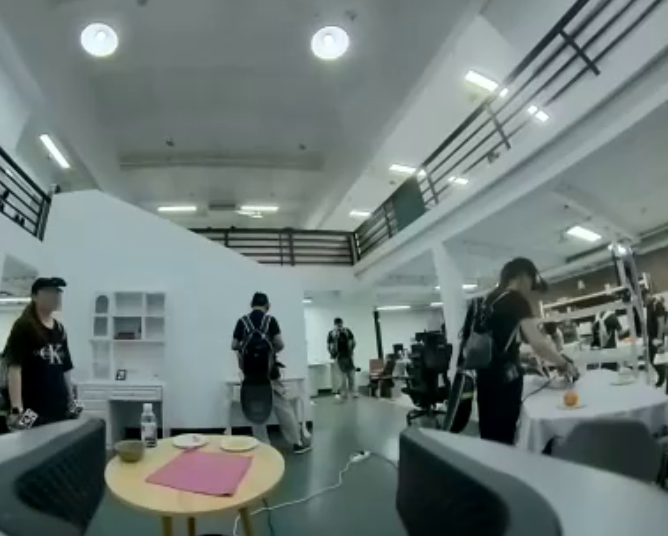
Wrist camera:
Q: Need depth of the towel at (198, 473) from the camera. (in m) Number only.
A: 0.589
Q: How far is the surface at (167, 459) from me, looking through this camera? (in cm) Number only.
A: 63.7
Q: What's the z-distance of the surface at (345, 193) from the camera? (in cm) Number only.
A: 706.2
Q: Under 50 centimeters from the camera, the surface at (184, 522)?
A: no
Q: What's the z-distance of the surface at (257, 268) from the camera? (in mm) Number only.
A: 3701
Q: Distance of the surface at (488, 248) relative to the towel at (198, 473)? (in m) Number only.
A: 5.229
